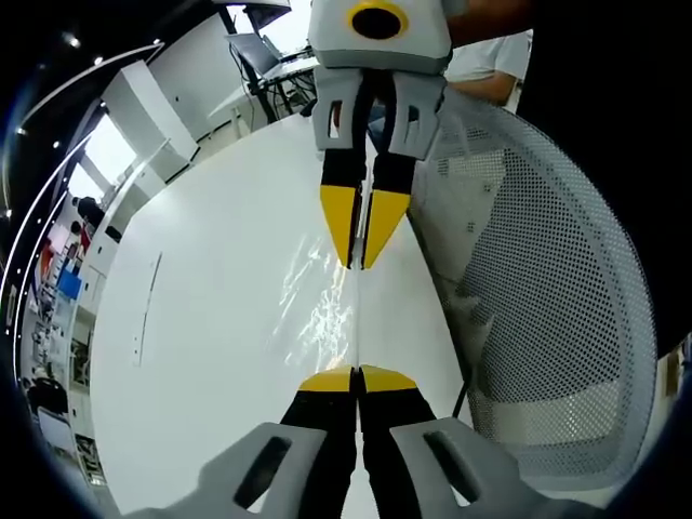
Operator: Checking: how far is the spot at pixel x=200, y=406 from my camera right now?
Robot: about 0.229 meters
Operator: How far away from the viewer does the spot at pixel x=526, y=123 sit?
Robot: about 0.132 meters
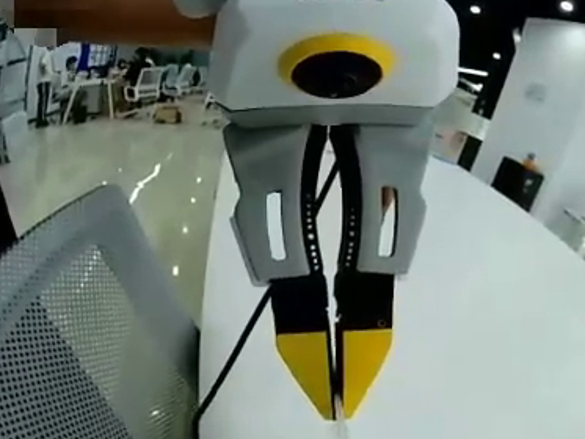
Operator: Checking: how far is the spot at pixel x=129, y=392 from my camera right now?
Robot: about 0.195 meters
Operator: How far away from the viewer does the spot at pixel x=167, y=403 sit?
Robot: about 0.218 meters
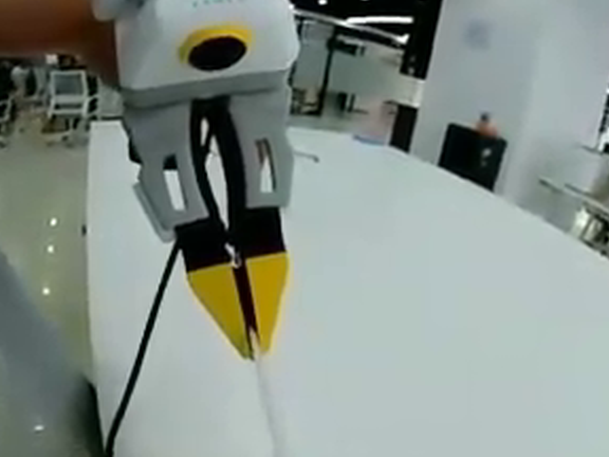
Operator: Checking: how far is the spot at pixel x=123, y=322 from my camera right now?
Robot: about 0.390 meters
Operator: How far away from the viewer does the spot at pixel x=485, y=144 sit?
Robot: about 2.526 meters
